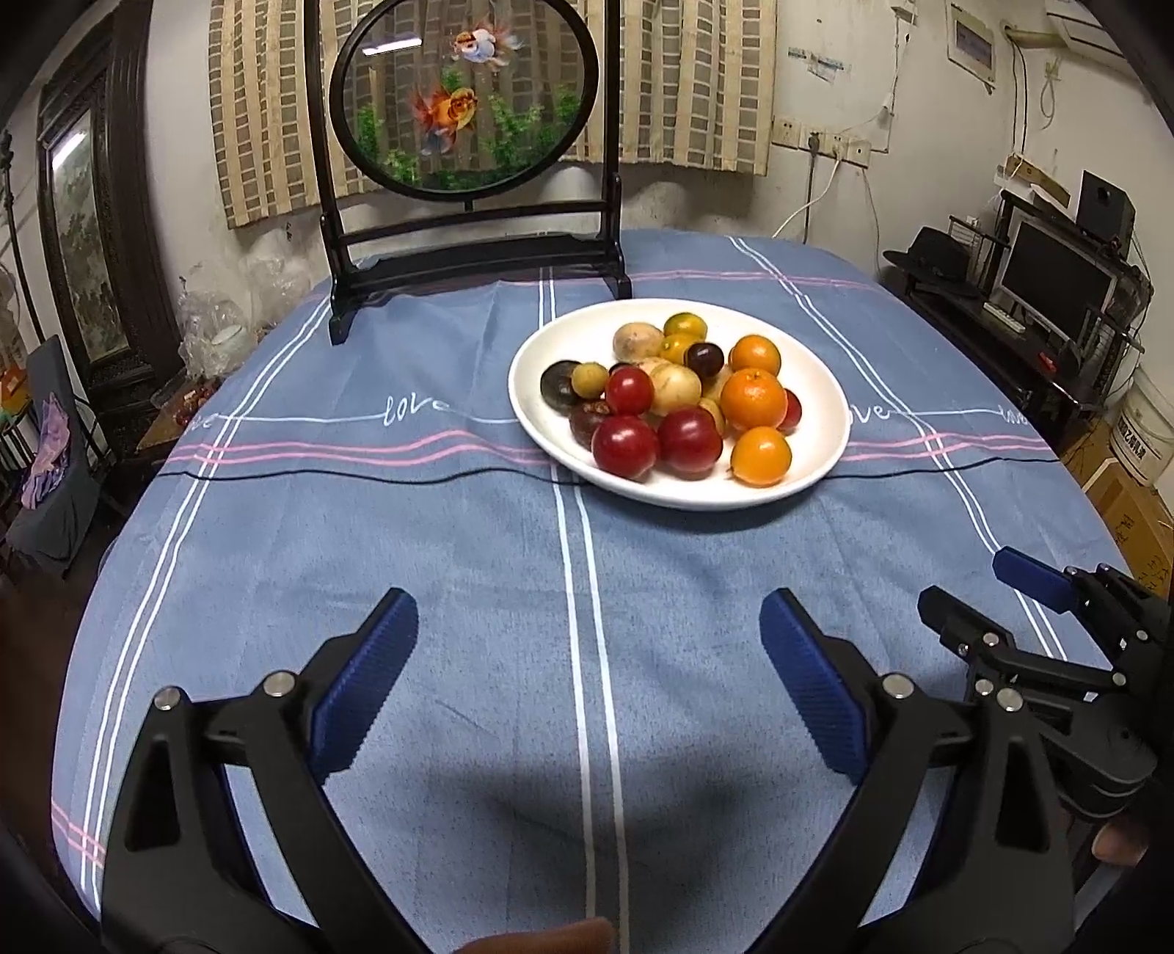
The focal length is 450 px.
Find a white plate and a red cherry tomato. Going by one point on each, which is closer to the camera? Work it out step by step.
White plate: pixel (580, 336), depth ≈ 38.6 cm
Red cherry tomato: pixel (629, 392), depth ≈ 27.3 cm
Compare the depths: 27.3 < 38.6
Closer: red cherry tomato
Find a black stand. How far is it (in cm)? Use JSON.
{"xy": [569, 253], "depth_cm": 51.5}
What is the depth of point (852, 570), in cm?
23.2
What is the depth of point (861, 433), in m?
0.318
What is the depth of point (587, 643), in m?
0.210
